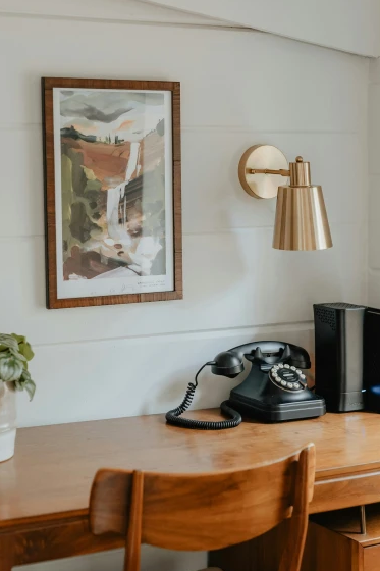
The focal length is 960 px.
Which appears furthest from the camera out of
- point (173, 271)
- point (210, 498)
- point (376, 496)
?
point (173, 271)

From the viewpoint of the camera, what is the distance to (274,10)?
2.63m

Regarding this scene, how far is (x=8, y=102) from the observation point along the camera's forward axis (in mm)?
2359

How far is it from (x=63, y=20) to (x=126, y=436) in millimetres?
1035

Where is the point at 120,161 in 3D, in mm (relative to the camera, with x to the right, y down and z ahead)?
(-177, -317, 2481)

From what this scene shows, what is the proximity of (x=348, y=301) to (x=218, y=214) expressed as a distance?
0.52 metres

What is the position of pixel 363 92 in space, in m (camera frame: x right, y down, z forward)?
(0.51, -0.57, 2.85)

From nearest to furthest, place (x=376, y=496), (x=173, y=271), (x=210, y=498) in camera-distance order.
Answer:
(x=210, y=498) → (x=376, y=496) → (x=173, y=271)

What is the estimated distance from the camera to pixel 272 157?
267 centimetres

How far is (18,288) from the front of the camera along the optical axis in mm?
2404

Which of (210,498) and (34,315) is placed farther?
(34,315)

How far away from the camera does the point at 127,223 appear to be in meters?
2.51

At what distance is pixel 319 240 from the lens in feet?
8.32

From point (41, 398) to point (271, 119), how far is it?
3.27ft

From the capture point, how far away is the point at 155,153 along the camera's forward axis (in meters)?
2.52

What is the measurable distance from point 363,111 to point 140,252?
2.74ft

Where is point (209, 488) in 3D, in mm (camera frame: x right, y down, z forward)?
(35, 368, 1731)

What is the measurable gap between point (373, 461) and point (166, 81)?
1117 mm

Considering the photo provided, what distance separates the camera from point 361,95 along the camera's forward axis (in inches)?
112

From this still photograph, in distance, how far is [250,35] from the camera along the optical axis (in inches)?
104

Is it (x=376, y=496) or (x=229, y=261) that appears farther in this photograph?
(x=229, y=261)

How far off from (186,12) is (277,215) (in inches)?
22.8
